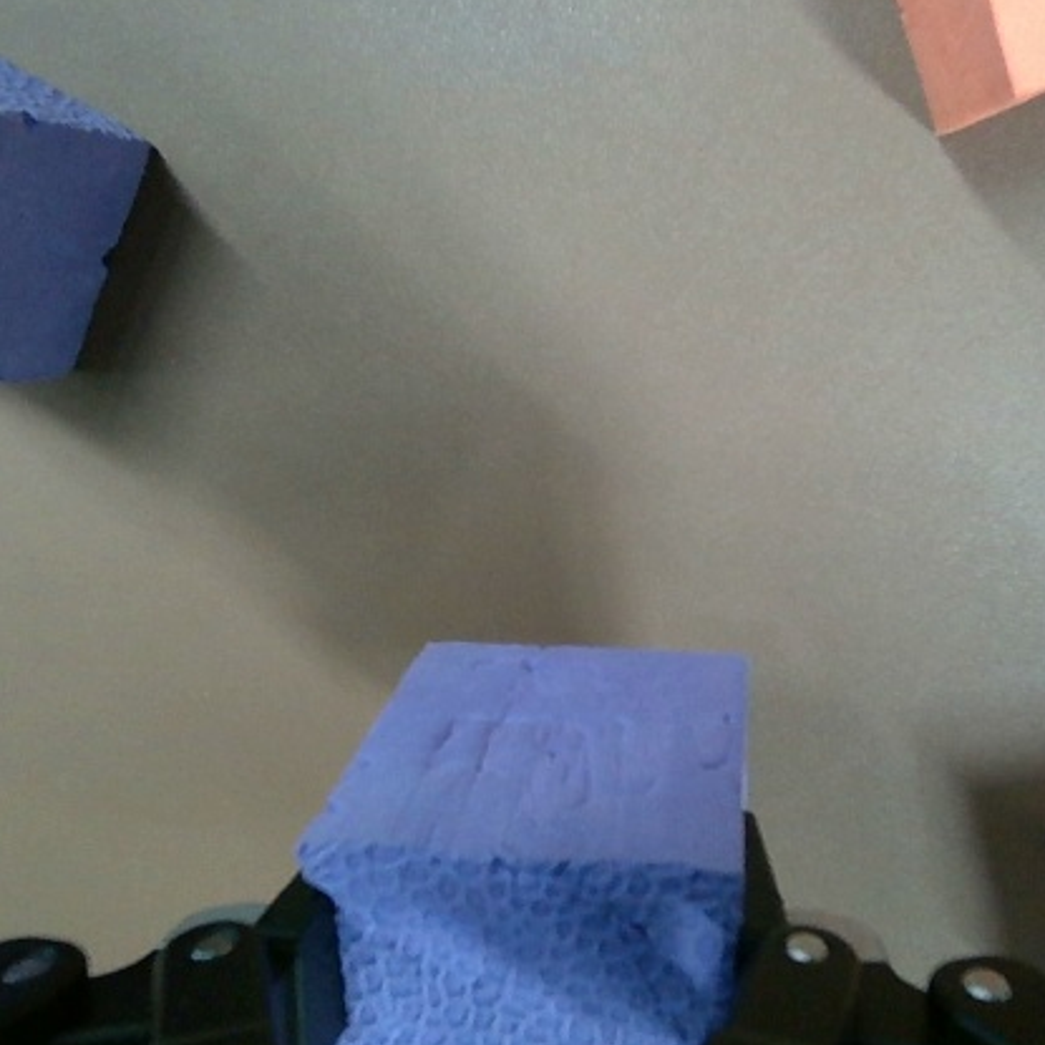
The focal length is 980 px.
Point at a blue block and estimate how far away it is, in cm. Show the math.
Pixel: (527, 839)
Edge pixels: (307, 877), (740, 886)
Apparent size = sqrt((740 - 307)**2 + (886 - 877)**2) = 433 px
Physical size ~ 5.8 cm
Depth = focal length * physical size / apparent size = 980 * 5.8 / 433 = 13.1 cm
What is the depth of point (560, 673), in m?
0.17
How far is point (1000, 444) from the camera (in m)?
0.22
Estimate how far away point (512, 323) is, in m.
0.22
